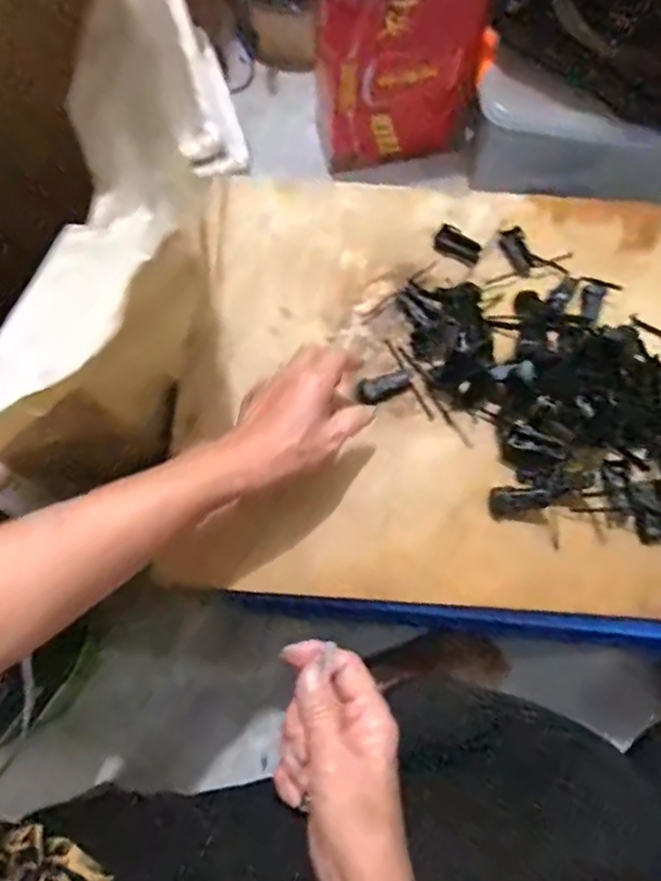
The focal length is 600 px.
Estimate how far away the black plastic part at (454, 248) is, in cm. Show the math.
Edges: (435, 233), (479, 259)
Real size ≈ 4.9 cm
Size in pixels = √((479 − 435)² + (259 − 233)²) = 51 px
Distance = focal length × real size ÷ size in pixels = 600 × 4.9 ÷ 51 = 57.6 cm
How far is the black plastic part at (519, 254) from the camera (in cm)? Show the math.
Edges: (501, 231), (528, 276)
Real size ≈ 5.1 cm
Size in pixels = √((528 − 501)² + (276 − 231)²) = 52 px
Distance = focal length × real size ÷ size in pixels = 600 × 5.1 ÷ 52 = 58.8 cm
